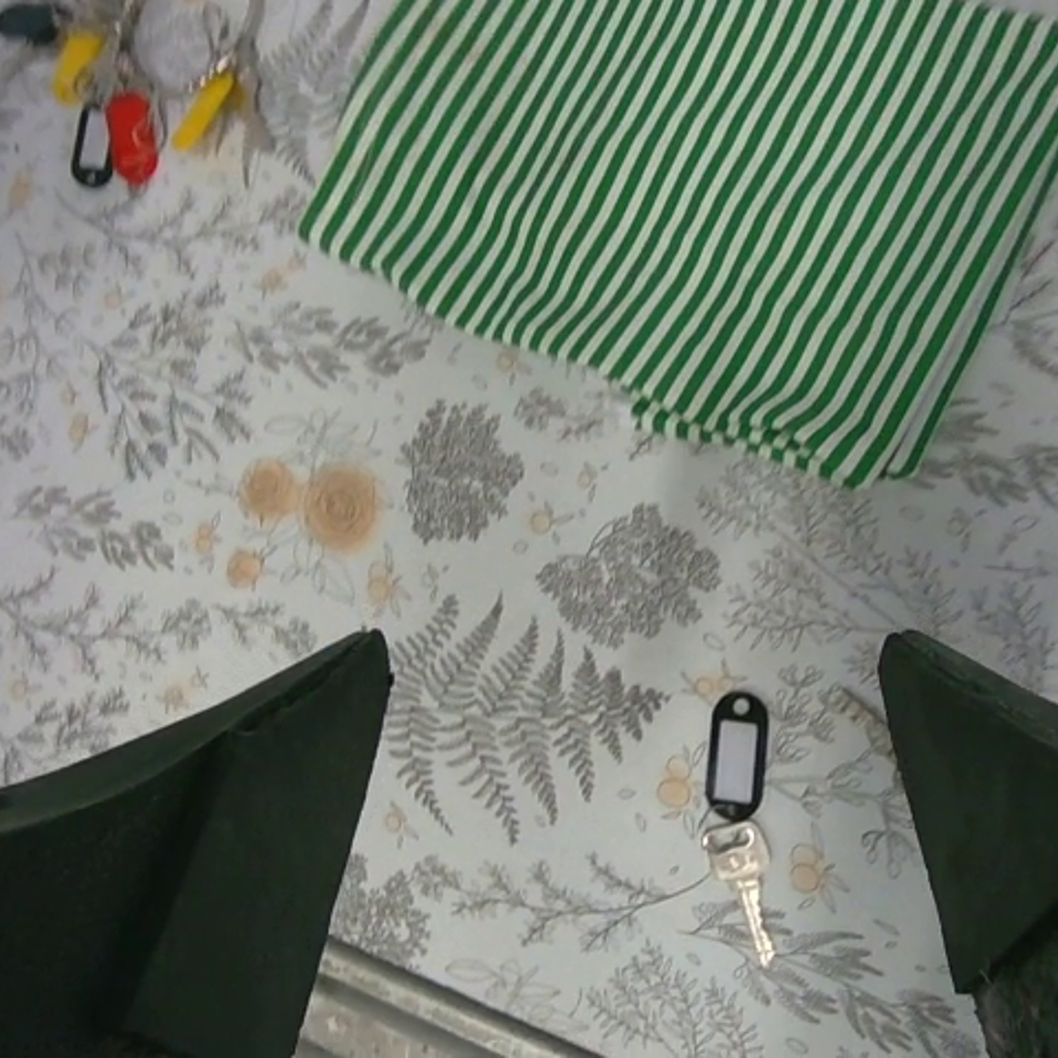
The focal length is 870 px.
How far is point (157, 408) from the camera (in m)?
0.421
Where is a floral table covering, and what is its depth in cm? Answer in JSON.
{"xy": [214, 457], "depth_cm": 41.0}
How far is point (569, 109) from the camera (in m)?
0.364
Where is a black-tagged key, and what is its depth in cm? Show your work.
Location: (737, 717)
Edge pixels: (733, 821), (741, 693)
Size in pixels = √((741 - 733)² + (821 - 693)²) = 128 px
Real size ≈ 4.8 cm
Depth = focal length × real size / size in pixels = 870 × 4.8 / 128 = 32.6 cm
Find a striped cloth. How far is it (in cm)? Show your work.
Location: (757, 210)
Edge pixels: (378, 37), (1007, 281)
Size in pixels = √((1007 - 378)² + (281 - 37)²) = 675 px
Real size ≈ 27.1 cm
Depth = focal length × real size / size in pixels = 870 × 27.1 / 675 = 34.9 cm
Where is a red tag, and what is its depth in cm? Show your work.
Location: (131, 115)
Edge pixels: (126, 93), (139, 187)
Size in pixels = √((139 - 126)² + (187 - 93)²) = 95 px
Real size ≈ 5.0 cm
Depth = focal length × real size / size in pixels = 870 × 5.0 / 95 = 45.8 cm
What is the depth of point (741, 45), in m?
0.347
